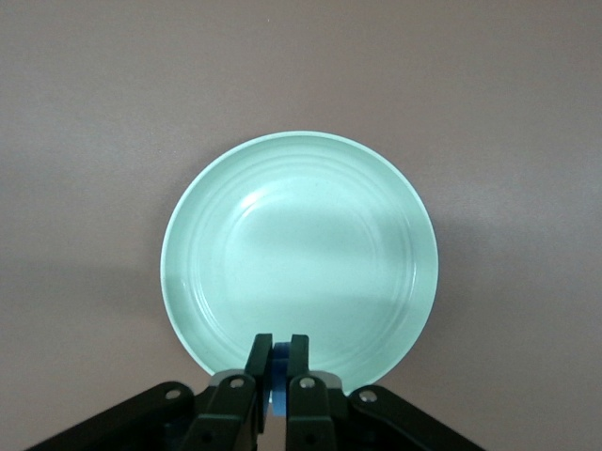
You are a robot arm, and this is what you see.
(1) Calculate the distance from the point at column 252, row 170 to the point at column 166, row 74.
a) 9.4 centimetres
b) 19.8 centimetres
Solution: a) 9.4 centimetres
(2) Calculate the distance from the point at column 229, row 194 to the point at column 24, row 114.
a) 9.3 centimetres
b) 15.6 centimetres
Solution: b) 15.6 centimetres
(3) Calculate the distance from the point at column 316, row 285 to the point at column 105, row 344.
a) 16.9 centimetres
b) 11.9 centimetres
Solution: a) 16.9 centimetres
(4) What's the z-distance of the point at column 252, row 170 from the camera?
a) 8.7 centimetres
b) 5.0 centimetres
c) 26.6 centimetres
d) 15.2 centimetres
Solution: c) 26.6 centimetres
